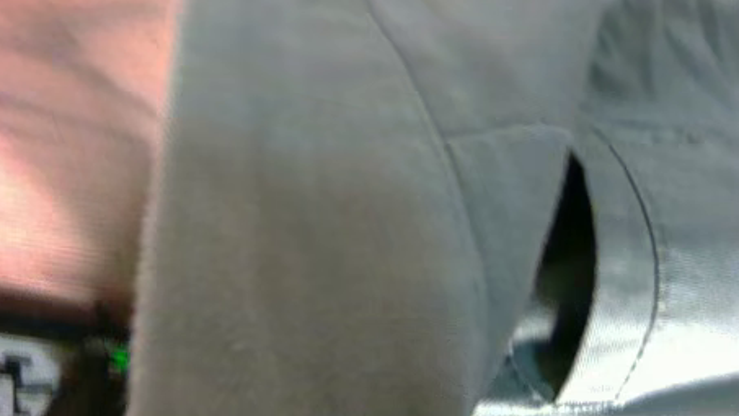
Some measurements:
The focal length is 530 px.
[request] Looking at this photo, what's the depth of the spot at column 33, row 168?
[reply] ~295 mm.
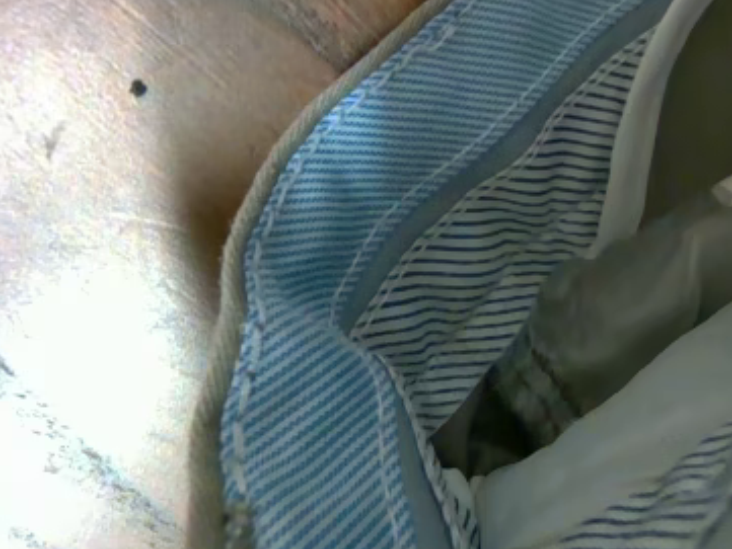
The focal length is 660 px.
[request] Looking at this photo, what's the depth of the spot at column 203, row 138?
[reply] ~84 mm.
